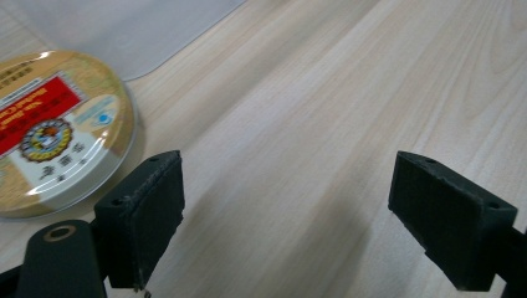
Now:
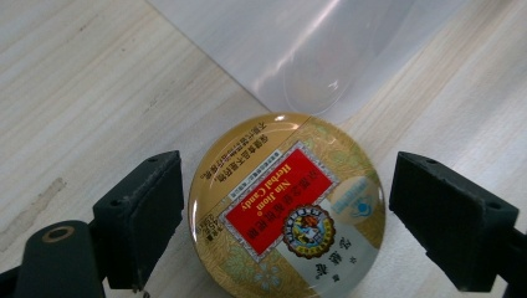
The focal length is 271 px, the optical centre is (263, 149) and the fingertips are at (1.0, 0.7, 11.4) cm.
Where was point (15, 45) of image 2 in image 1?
out of view
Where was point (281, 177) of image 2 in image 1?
[34, 98]
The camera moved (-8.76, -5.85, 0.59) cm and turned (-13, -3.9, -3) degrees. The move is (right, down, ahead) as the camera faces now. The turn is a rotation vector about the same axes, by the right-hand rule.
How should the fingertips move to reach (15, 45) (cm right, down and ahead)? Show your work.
In image 1: out of view, so can't triangulate
Estimated depth ≈ 13.7 cm
Right of the camera ≈ -12.7 cm
Down from the camera ≈ -5.3 cm
From the fingertips = (right, down, depth) − fingertips = (-12.7, -5.3, 13.7) − (1.0, 0.7, 11.4) = (-13.7, -6.0, 2.3) cm
Between the fingers? no
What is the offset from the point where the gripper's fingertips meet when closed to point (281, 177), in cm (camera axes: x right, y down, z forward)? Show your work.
In image 1: (34, 98)
Lens distortion: small
Corrected for the turn = (34, 98) rotated by (13, 3.9, 3) degrees = (53, 23)
Shift in x = 53 − 281 = -228 px
Pixels from centre = 53 − 263 = -210 px
Depth = (focal length × move right − pixels from centre × move ahead) ÷ shift = (271 × (-8.76) − (-210) × 0.59) ÷ (-228) = (-2373.96 − (-123.9)) ÷ (-228) = -2250.06 ÷ (-228) = 9.9 cm
Right of the camera = (x − centre x) × depth ÷ focal length = (281 − 263) × 9.9 ÷ 271 = 0.7 cm
Down from the camera = (y − centre y) × depth ÷ focal length = (177 − 149) × 9.9 ÷ 271 = 1.0 cm
From the fingertips = (right, down, depth) − fingertips = (0.7, 1.0, 9.9) − (1.0, 0.7, 11.4) = (-0.3, 0.3, -1.5) cm
Between the fingers? yes
